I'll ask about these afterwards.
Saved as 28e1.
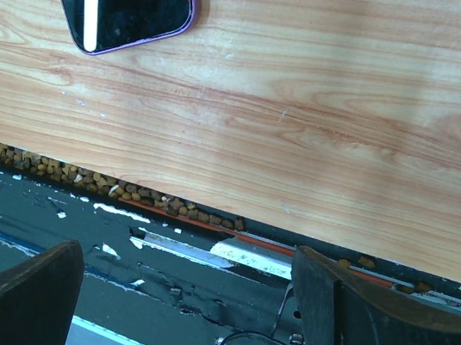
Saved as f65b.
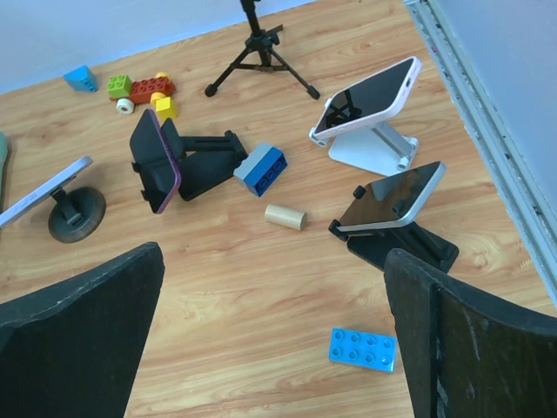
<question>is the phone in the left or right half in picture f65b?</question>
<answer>Right.</answer>
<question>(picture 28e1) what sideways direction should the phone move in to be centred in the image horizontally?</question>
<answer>Right.</answer>
